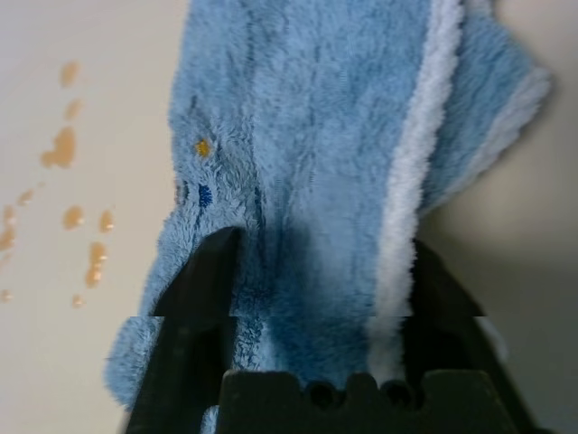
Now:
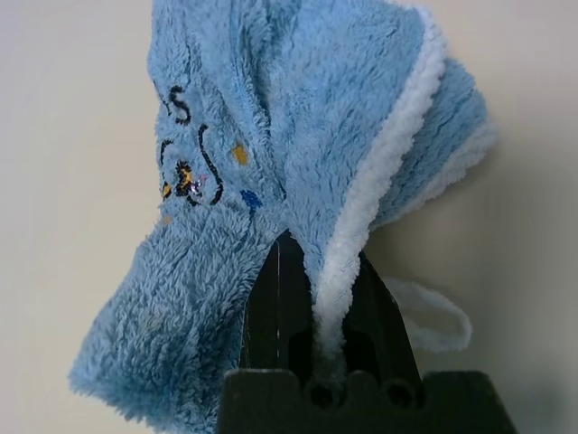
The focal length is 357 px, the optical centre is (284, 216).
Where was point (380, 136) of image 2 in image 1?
moved
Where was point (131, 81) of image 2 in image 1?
[26, 25]
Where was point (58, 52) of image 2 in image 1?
out of view
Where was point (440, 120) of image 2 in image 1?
moved
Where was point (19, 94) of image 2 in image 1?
out of view
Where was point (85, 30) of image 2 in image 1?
out of view
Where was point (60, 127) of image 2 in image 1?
out of view
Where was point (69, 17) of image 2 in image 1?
out of view
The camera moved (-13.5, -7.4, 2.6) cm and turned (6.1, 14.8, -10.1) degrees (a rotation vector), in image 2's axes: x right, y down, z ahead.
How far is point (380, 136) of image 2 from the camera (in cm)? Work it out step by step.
In image 1: it moved, so can't triangulate
Estimated depth ≈ 9.3 cm
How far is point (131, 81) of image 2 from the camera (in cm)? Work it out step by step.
In image 1: (26, 25)
Lens distortion: small
Corrected for the turn = (26, 25) rotated by (-6.1, -14.8, 10.1) degrees = (-78, -25)
Parallax in x = -78 - 131 = -209 px
Pixels from centre = -78 - 284 = -362 px
Depth = (focal length × move right - pixels from centre × move ahead) / parallax = (357 × (-13.5) - (-362) × 2.6) / (-209) = (-4819.5 - (-941.2)) / (-209) = -3878.3 / (-209) = 18.6 cm
